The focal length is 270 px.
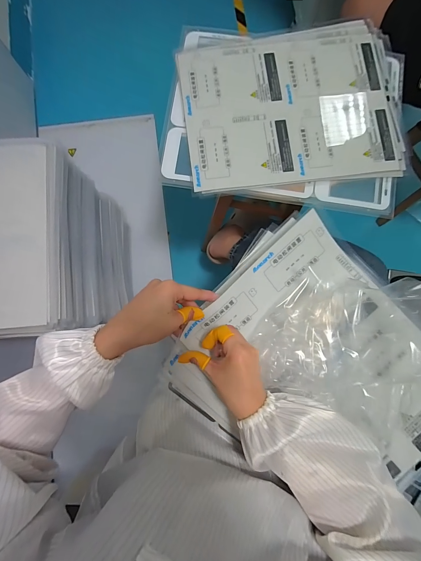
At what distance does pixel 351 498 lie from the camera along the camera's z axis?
290mm

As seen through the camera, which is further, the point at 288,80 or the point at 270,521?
the point at 288,80

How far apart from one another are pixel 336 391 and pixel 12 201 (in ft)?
2.370

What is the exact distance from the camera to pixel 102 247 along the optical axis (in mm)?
795

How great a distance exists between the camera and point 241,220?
798 mm

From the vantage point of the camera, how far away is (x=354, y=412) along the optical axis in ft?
1.203

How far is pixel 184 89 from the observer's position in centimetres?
48.9

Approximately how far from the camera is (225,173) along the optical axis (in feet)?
1.529

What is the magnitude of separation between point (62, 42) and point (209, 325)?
6.057 ft

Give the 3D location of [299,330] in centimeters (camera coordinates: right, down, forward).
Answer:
(12.9, 7.2, 38.3)

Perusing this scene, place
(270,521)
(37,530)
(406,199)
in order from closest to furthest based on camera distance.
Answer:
(37,530) < (270,521) < (406,199)

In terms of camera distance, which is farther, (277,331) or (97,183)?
(97,183)

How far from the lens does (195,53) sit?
49.7 centimetres

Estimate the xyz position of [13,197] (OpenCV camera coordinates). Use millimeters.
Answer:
(-427, -180, 576)

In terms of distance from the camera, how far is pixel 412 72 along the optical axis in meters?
0.607

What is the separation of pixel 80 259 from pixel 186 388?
42.3cm

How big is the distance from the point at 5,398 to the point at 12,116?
4.338ft

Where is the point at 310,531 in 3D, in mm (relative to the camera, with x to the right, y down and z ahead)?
(120, 301, 319)

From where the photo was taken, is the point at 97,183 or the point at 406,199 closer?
the point at 406,199

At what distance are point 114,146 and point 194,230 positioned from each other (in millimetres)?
595

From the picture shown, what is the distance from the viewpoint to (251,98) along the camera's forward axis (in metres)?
0.484

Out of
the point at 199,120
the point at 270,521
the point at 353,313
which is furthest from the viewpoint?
the point at 199,120

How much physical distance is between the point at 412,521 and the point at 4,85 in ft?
5.534
